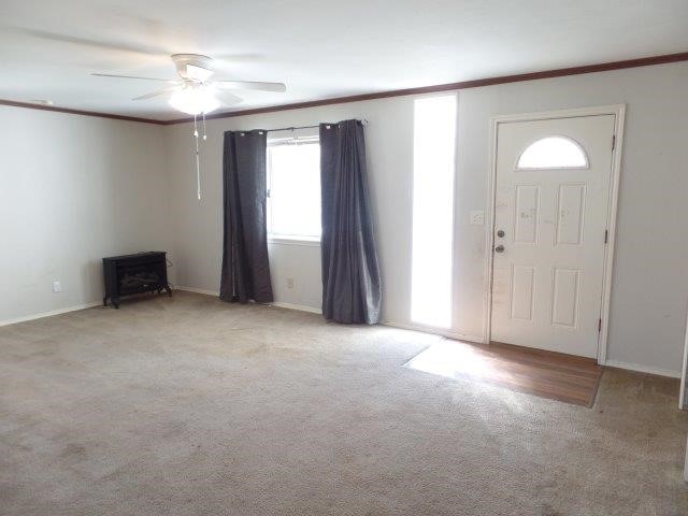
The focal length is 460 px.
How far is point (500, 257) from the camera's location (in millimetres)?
3941

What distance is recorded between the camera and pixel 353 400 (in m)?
3.02

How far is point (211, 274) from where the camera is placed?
19.6 ft

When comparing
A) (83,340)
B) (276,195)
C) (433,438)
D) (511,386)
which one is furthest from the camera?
(276,195)

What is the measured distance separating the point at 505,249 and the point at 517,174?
2.07 feet

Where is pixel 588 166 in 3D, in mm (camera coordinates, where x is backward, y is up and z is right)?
(-3469, 695, 1849)

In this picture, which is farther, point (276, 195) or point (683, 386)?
point (276, 195)

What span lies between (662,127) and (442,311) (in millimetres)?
2310

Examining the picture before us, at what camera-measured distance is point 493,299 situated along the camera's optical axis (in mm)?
4016

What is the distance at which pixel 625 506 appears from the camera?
2.01 metres

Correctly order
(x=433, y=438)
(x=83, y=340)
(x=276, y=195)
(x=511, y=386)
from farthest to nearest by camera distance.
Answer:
(x=276, y=195)
(x=83, y=340)
(x=511, y=386)
(x=433, y=438)

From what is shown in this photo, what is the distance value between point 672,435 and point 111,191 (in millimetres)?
5828

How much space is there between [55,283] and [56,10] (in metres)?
3.63

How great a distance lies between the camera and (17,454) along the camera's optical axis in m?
2.42

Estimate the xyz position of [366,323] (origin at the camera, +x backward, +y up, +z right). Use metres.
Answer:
(-4.59, -0.65, 0.22)

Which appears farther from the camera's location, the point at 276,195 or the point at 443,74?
the point at 276,195

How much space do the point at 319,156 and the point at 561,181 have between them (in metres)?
2.35

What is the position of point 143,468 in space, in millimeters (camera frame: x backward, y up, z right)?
(-2309, -1057, -1009)

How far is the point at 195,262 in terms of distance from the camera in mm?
6129

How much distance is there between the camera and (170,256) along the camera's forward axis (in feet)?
20.7

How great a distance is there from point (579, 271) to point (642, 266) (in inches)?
16.2

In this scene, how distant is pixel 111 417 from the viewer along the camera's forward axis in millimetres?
2807

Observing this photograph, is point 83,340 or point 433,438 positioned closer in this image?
point 433,438
